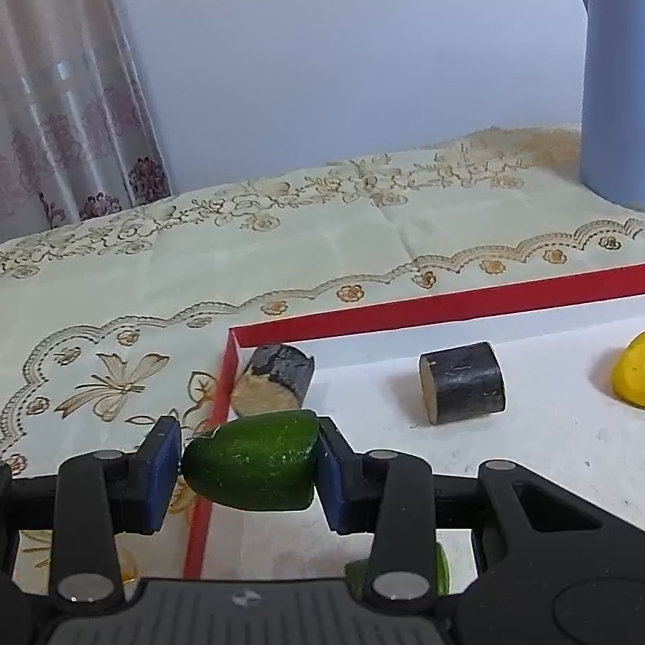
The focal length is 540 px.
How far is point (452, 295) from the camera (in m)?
0.276
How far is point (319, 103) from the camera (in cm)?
110.2
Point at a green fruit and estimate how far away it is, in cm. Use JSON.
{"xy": [255, 462], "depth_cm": 12.5}
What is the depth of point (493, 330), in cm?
27.6
